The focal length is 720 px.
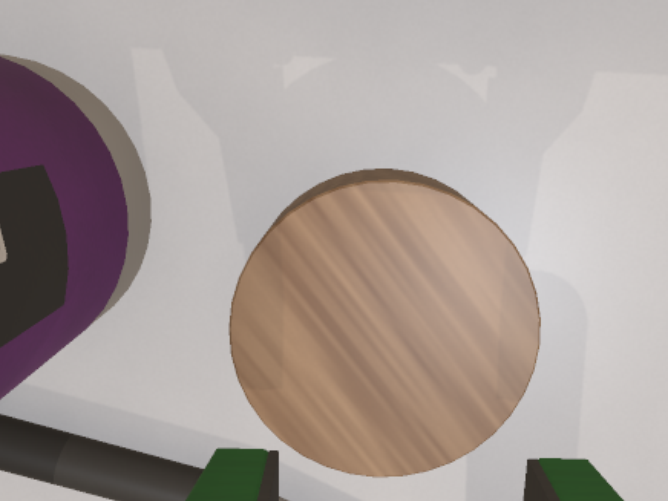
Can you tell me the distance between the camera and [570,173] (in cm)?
13.9

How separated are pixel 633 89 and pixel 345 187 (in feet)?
0.201

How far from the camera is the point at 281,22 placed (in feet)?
0.445

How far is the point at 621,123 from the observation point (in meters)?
0.137

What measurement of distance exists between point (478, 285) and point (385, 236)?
18mm

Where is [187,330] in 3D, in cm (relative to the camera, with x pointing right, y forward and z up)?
(-3.0, 14.8, -1.7)

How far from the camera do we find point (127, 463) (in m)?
0.145

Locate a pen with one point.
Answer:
(108, 471)

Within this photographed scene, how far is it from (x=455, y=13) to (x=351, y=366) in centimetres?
6.8

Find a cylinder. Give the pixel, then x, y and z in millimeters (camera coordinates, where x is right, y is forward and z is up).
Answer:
[383,325], at (9, 122, -13)

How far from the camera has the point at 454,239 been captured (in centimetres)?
11.9

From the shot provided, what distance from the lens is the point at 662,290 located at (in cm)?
14.3

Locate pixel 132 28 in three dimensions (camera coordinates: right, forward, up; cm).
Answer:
(-3.8, 13.7, 4.1)

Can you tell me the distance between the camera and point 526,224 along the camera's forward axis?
142 mm

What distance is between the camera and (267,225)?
143 millimetres

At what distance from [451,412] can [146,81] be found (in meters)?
0.084
